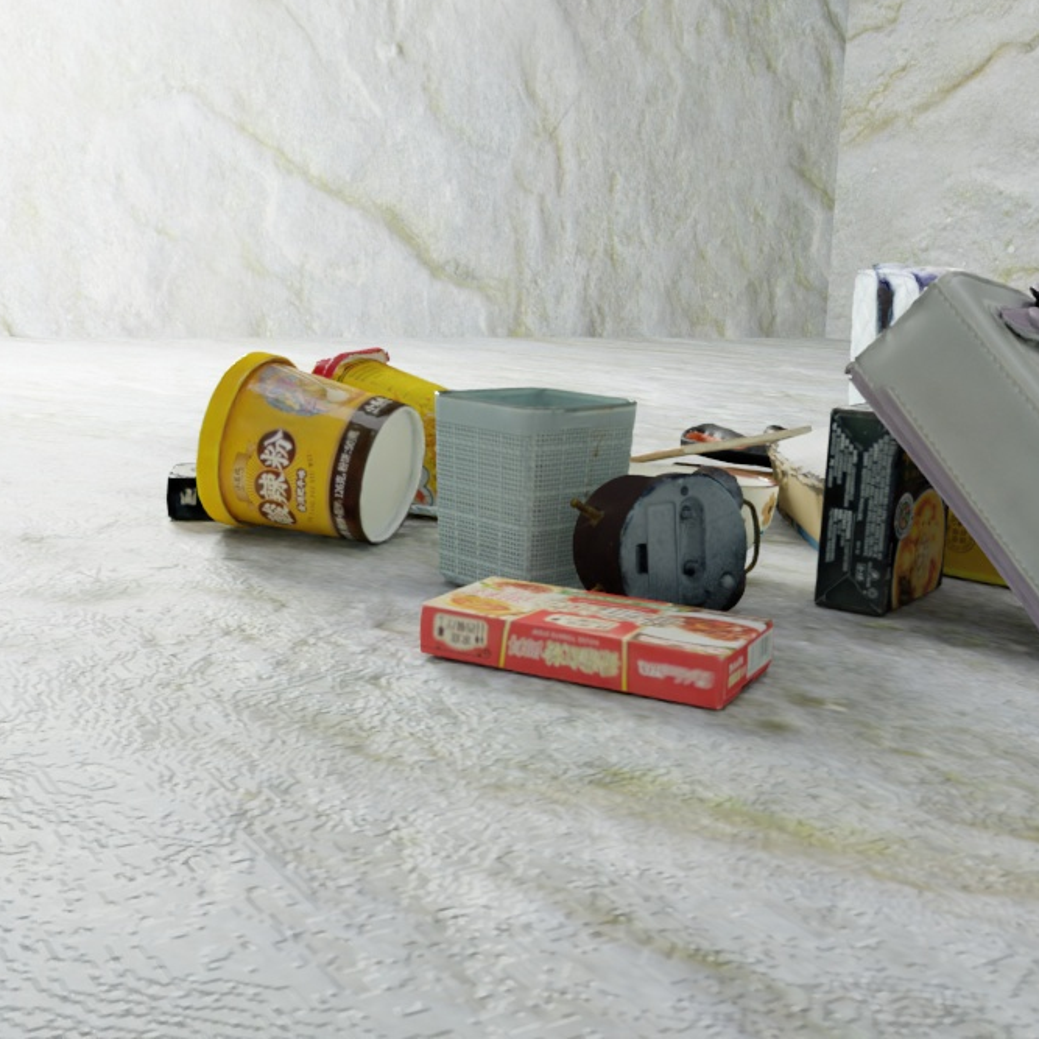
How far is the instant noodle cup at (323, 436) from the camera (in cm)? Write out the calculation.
Endpoints: (201, 427), (420, 482)
Actual size ≈ 14.8 cm
Apparent size = √((420 − 201)² + (482 − 427)²) = 226 px
Focal length ≈ 1430 px
Depth = focal length × actual size / apparent size = 1430 × 14.8 / 226 = 93.6 cm
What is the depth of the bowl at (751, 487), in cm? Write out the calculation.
Endpoints: (634, 459), (768, 527)
Actual size ≈ 9.2 cm
Apparent size = √((768 − 634)² + (527 − 459)²) = 150 px
Depth = focal length × actual size / apparent size = 1430 × 9.2 / 150 = 87.7 cm
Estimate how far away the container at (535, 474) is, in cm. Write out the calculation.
Endpoints: (435, 468), (629, 468)
Actual size ≈ 11.1 cm
Apparent size = 629 − 435 = 194 px
Depth = focal length × actual size / apparent size = 1430 × 11.1 / 194 = 81.8 cm
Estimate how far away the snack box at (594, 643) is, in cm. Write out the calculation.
Endpoints: (420, 612), (767, 669)
Actual size ≈ 16.6 cm
Apparent size = √((767 − 420)² + (669 − 612)²) = 352 px
Depth = focal length × actual size / apparent size = 1430 × 16.6 / 352 = 67.4 cm
